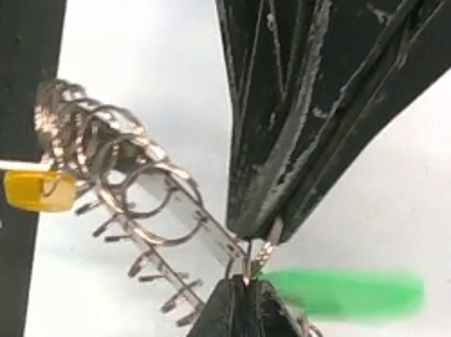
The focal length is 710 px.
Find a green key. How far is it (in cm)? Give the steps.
Position in the image: (341, 296)
Edges: (340, 319), (342, 270)
Span in the image = sqrt((342 - 340)^2 + (319 - 270)^2) = 49 px
Real span ≈ 2.8 cm
Depth = focal length * real span / span in the image = 710 * 2.8 / 49 = 40.6 cm
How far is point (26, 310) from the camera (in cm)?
35.8
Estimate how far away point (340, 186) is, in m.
0.423
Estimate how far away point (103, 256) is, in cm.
37.2
